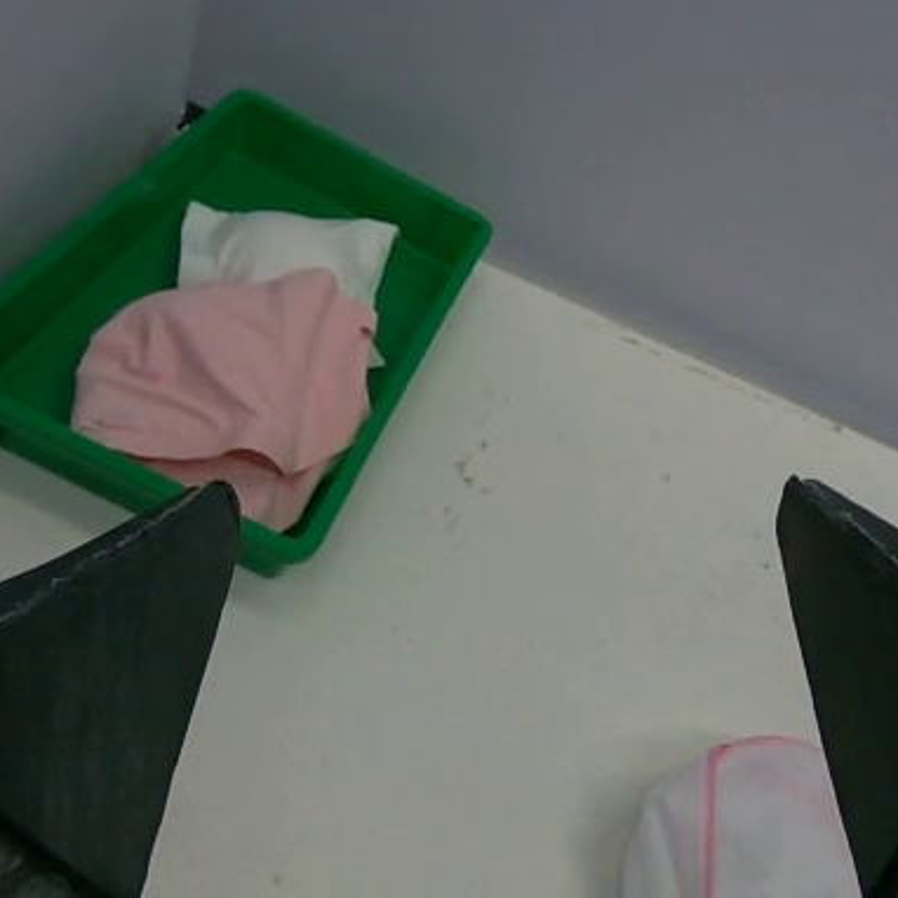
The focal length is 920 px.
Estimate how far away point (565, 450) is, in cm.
74.6
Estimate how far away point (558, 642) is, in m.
0.63
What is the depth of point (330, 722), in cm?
52.9
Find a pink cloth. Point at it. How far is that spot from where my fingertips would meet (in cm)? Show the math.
Where the fingertips would meet: pixel (521, 492), depth ~ 14.8 cm
Pink cloth: pixel (231, 382), depth ~ 56.1 cm
Forward = object depth - fingertip depth = 56.1 - 14.8 = 41.3 cm
Right of the fingertips ~ -20.1 cm
Down from the fingertips ~ 0.1 cm
Straight-line distance = sqrt(forward**2 + right**2 + down**2) = sqrt(41.3**2 + (-20.1)**2 + 0.1**2) = 45.9 cm
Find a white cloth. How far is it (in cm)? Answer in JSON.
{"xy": [741, 826], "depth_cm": 55.0}
